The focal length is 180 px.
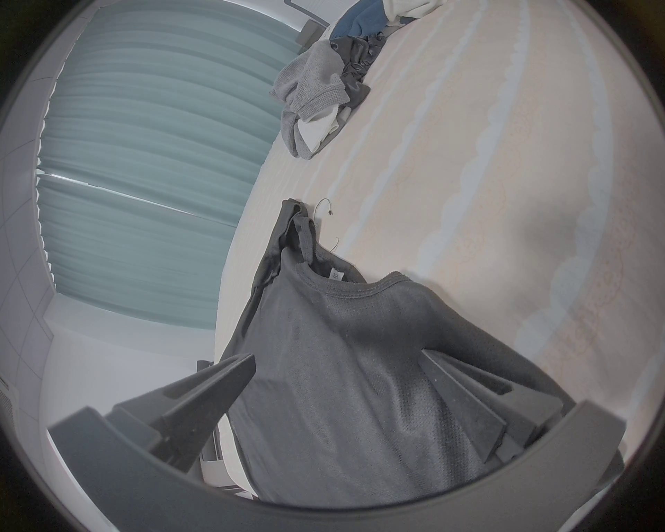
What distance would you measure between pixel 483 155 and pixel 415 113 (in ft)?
0.30

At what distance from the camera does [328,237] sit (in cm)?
19.4

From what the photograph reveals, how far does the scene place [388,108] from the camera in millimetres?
162

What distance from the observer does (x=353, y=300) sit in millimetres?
124

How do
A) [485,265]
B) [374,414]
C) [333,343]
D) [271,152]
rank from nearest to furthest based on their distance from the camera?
1. [485,265]
2. [374,414]
3. [333,343]
4. [271,152]

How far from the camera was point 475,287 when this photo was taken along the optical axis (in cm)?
7.8

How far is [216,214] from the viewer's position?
4.449ft

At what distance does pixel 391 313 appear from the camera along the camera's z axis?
10.3 centimetres

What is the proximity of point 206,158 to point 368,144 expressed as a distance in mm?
1491

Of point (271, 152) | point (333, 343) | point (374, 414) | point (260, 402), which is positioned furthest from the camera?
point (271, 152)

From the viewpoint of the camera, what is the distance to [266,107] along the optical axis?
3.270 ft

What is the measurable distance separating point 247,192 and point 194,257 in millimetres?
844

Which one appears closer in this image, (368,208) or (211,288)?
(368,208)

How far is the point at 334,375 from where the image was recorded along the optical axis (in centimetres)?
13.4

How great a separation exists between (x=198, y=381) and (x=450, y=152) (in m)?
0.19

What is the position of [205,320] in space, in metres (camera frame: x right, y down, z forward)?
(-1.666, 0.702, 2.002)

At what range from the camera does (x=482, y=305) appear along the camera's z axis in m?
0.07

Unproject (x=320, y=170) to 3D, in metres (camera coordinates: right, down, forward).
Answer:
(-0.018, -0.148, 0.256)

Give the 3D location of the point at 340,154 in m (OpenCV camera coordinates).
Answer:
(0.012, -0.153, 0.220)

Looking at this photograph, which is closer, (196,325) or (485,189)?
(485,189)

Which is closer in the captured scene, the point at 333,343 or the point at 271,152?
the point at 333,343

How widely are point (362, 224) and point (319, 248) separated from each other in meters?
0.06

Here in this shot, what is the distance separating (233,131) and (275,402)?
5.161 ft
